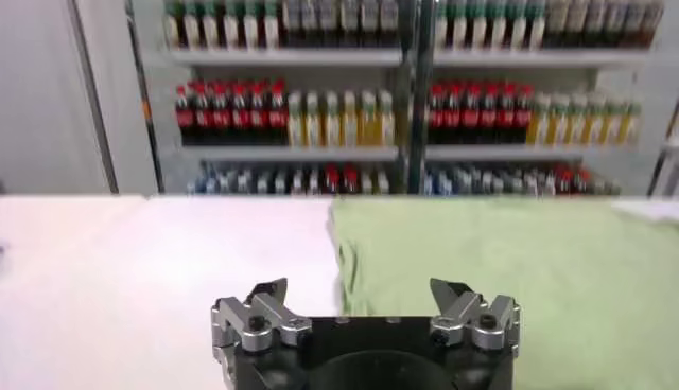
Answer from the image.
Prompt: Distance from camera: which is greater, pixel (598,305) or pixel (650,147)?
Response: pixel (650,147)

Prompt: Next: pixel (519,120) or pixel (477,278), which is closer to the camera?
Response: pixel (477,278)

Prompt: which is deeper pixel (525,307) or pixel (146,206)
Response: pixel (146,206)

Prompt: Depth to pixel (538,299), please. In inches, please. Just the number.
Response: 16.4

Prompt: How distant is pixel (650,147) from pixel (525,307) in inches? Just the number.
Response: 57.0

